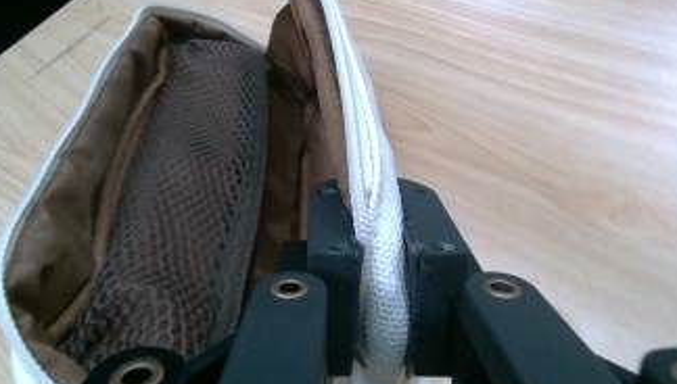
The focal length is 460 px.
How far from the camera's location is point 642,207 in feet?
0.670

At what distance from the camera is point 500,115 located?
25.0 centimetres

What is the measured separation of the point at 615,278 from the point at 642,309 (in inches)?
0.59

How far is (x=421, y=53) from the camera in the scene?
290 mm

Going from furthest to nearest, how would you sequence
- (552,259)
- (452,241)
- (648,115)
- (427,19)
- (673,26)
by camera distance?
(427,19) → (673,26) → (648,115) → (552,259) → (452,241)

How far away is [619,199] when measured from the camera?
209mm

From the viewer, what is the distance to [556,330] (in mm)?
62

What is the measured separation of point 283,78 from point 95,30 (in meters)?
0.291

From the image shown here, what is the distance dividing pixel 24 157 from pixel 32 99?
68mm

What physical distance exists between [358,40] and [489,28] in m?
0.086

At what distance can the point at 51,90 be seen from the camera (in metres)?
0.366

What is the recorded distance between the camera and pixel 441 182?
23.5cm

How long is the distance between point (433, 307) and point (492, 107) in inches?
7.90

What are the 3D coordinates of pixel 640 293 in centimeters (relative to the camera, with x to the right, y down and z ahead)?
(12.3, 4.1, 18.5)

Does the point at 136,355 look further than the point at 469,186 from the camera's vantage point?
No

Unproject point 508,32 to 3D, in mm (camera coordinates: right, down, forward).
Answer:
(106, -100, 283)

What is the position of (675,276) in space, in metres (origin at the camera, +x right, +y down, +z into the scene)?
(0.137, 0.034, 0.186)

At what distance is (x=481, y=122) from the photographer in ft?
0.821

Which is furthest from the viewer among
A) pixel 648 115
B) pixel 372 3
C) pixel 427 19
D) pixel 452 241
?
pixel 372 3

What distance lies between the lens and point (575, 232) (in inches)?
8.07

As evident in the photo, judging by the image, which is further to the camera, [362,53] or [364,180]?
[362,53]
